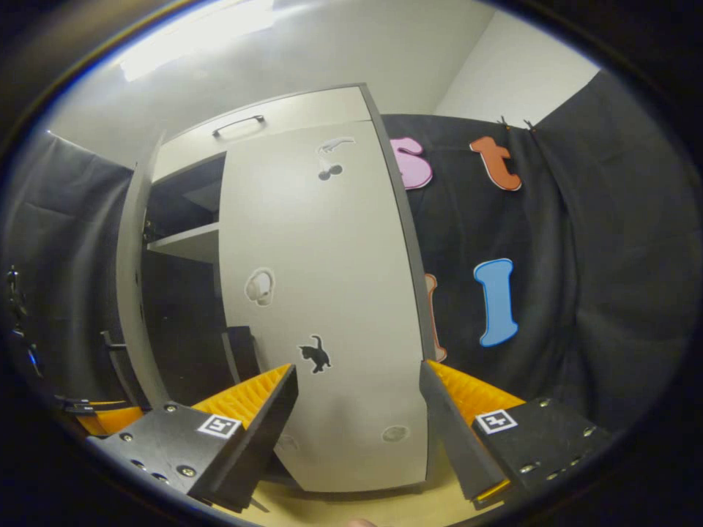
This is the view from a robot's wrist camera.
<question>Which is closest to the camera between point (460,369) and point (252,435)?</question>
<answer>Point (252,435).</answer>
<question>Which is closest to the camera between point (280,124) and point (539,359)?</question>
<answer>Point (280,124).</answer>
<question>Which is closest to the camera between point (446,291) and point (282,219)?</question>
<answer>Point (282,219).</answer>
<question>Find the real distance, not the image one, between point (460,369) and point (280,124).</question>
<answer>87.7 cm.</answer>
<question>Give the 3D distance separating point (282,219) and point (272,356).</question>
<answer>22.3 cm.</answer>
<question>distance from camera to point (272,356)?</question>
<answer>29.7 cm.</answer>
